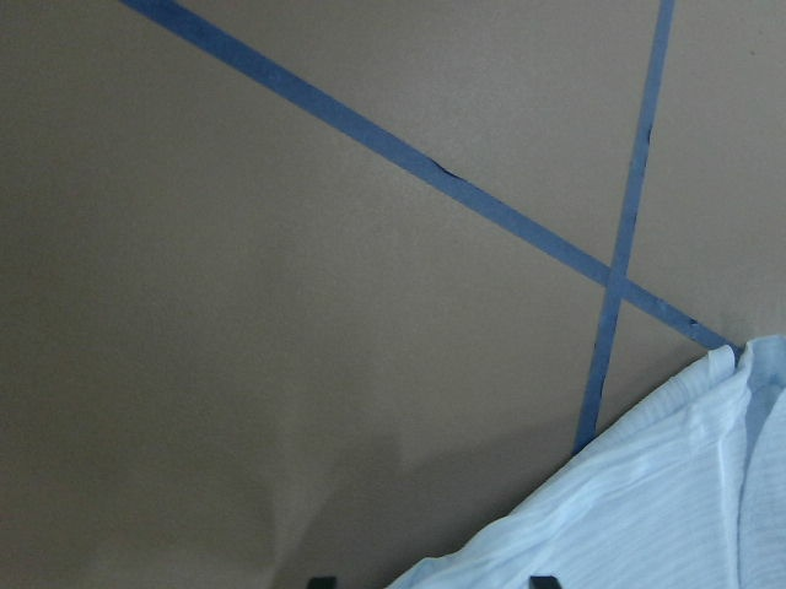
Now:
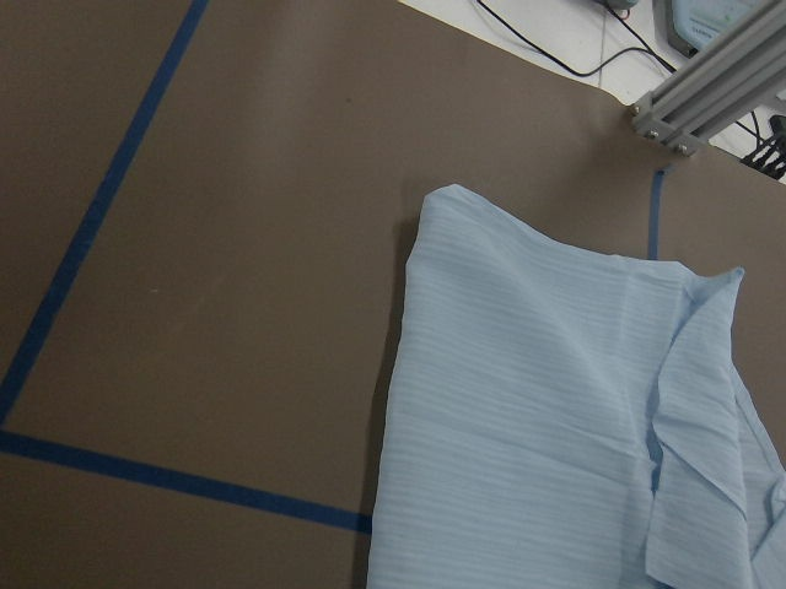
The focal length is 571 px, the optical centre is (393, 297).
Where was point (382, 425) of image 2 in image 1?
out of view
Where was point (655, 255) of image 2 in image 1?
out of view
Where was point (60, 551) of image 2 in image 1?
out of view
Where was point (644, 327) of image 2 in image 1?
out of view
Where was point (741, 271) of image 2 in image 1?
out of view
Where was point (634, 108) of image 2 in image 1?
out of view
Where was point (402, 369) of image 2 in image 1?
out of view
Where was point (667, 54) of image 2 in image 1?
out of view
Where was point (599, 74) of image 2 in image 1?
out of view
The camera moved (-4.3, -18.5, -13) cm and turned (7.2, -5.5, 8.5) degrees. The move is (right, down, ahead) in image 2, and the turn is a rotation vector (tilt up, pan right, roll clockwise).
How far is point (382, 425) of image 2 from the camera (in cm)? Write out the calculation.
Same point in image 1: out of view, so can't triangulate
Estimated depth ≈ 34.7 cm
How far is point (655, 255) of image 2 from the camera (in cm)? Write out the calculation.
Same point in image 1: out of view, so can't triangulate
Estimated depth ≈ 47.4 cm
